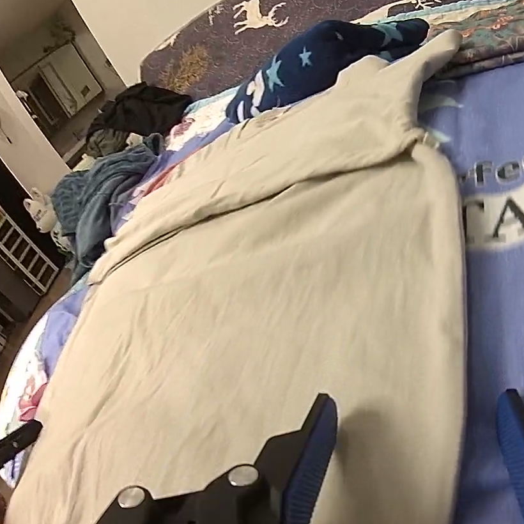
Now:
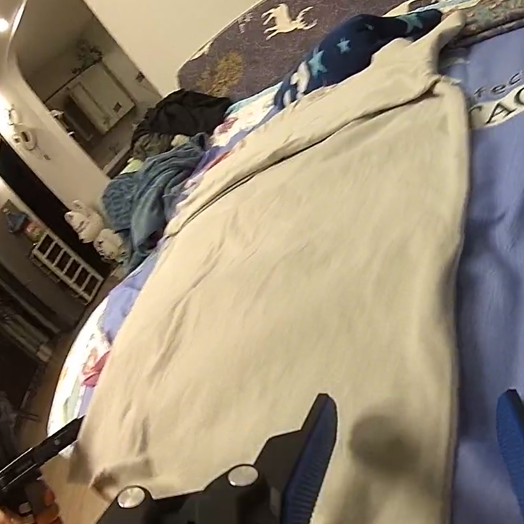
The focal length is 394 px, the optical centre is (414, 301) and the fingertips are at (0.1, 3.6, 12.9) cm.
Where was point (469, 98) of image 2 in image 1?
[463, 177]
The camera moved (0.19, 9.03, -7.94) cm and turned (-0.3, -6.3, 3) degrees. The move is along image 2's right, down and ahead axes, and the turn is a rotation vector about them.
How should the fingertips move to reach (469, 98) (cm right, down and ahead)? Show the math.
In image 1: (463, 177)
Lens distortion: too large to triangulate
Estimated depth ≈ 27.7 cm
Right of the camera ≈ 4.3 cm
Down from the camera ≈ -15.9 cm
From the fingertips = (right, down, depth) - fingertips = (4.3, -15.9, 27.7) - (0.1, 3.6, 12.9) = (4.2, -19.5, 14.8) cm
Between the fingers? no
